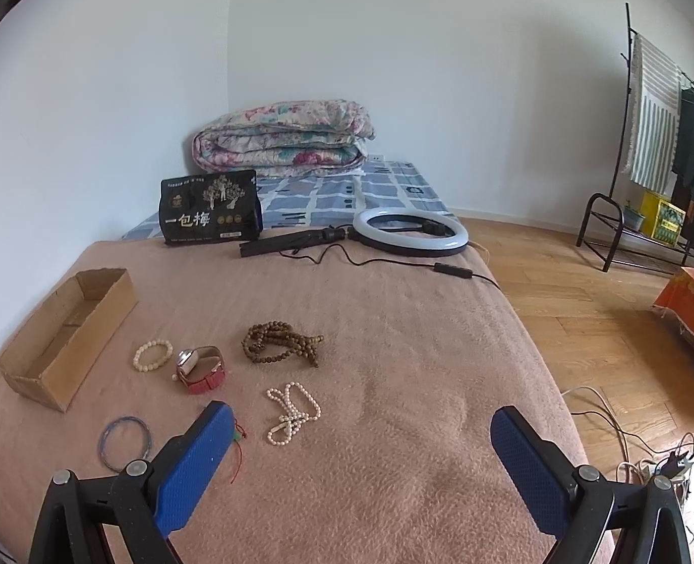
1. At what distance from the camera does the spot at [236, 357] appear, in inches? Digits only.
13.8
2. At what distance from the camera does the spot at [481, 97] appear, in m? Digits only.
1.365
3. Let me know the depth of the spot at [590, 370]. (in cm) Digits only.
70.5
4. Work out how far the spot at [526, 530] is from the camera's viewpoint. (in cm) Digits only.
16.2
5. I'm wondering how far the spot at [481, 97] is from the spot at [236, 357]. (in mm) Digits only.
1731
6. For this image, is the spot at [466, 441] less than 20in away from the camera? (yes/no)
Yes.
